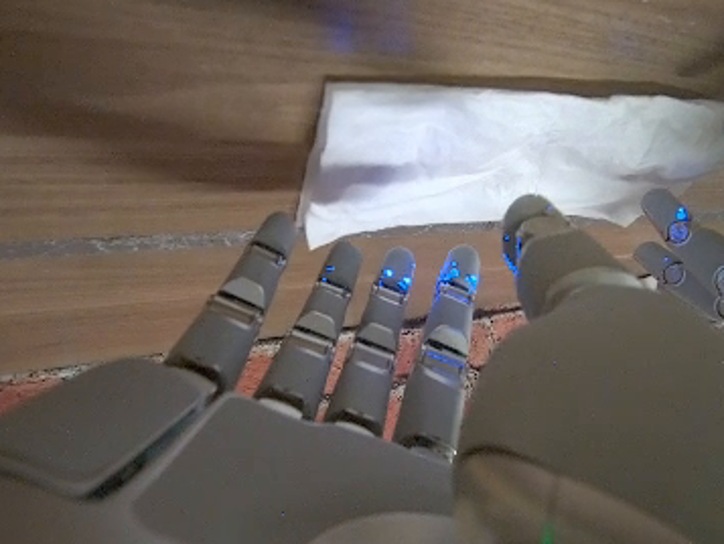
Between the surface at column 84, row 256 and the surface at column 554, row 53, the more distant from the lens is the surface at column 84, row 256.
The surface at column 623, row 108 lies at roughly 0.196m from the camera.
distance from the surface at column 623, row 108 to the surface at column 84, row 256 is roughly 0.259m
